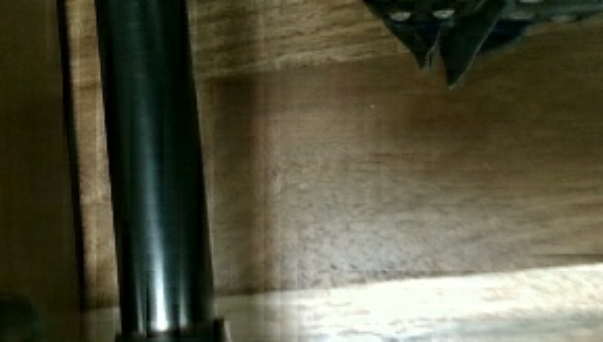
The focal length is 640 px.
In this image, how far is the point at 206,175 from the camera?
219mm

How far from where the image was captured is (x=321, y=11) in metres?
0.22

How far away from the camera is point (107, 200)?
223 millimetres

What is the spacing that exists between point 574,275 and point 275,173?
0.326ft

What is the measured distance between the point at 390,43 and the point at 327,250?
0.07 meters

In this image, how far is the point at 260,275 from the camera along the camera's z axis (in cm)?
21.2

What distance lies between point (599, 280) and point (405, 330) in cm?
6.1

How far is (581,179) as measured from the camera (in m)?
0.20

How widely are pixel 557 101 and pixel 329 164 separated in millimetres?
75

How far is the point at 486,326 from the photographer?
0.20 m

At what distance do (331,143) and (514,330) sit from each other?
82 mm

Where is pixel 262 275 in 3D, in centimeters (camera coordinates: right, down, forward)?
(-1.3, 3.4, 21.2)

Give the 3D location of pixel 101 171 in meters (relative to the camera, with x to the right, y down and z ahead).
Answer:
(-0.069, 0.000, 0.224)

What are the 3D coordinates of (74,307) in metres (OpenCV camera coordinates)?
(-0.074, 0.044, 0.211)

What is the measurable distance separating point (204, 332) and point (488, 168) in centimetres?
10.6

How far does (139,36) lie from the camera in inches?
6.15

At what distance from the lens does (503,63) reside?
0.680 feet

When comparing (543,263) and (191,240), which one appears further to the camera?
(543,263)

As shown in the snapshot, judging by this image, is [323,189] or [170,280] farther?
[323,189]

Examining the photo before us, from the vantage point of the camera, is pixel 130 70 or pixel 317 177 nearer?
pixel 130 70

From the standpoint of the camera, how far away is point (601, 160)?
0.20 meters
